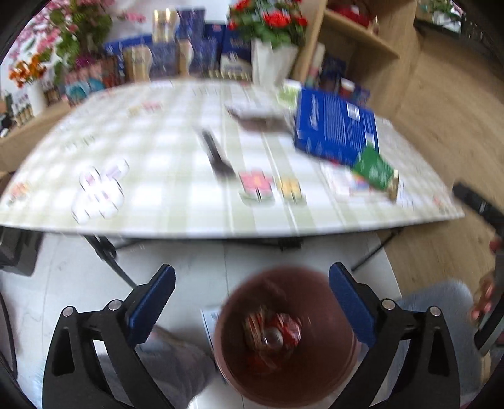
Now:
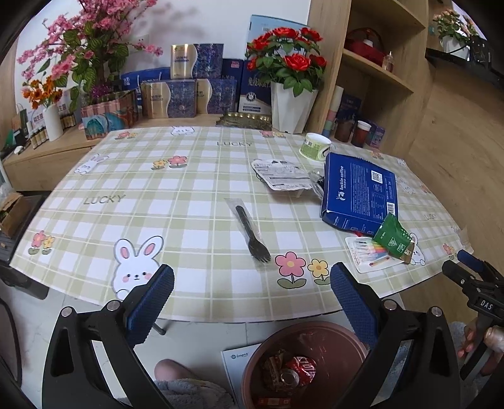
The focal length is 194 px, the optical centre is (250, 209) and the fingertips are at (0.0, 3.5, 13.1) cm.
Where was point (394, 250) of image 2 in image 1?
[377, 182]
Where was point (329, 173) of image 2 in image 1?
[301, 102]
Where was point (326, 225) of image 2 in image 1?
[299, 153]
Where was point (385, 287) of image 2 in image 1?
[368, 217]
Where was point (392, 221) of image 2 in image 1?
[372, 152]
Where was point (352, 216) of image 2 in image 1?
[326, 141]
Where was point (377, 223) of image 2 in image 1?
[355, 152]
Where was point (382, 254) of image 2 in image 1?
[363, 185]
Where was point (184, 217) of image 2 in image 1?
[151, 148]
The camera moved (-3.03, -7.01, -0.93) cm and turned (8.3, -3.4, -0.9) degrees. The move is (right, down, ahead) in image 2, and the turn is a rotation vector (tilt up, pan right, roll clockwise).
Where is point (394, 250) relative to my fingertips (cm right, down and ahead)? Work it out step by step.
Same point in image 1: (377, 182)
Lens distortion: too large to triangulate
Estimated depth ≈ 24.9 cm
Right of the camera ≈ 23.7 cm
Down from the camera ≈ 6.8 cm
From the fingertips = (right, down, depth) − fingertips = (23.7, 6.8, 24.9) − (0.0, 3.5, 13.1) = (23.7, 3.3, 11.8) cm
Between the fingers? no
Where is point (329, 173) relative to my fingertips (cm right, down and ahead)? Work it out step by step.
Same point in image 1: (301, 102)
Lens distortion: too large to triangulate
Estimated depth ≈ 29.6 cm
Right of the camera ≈ 12.9 cm
Down from the camera ≈ -5.8 cm
From the fingertips = (right, down, depth) − fingertips = (12.9, -5.8, 29.6) − (0.0, 3.5, 13.1) = (12.9, -9.3, 16.5) cm
Between the fingers? no
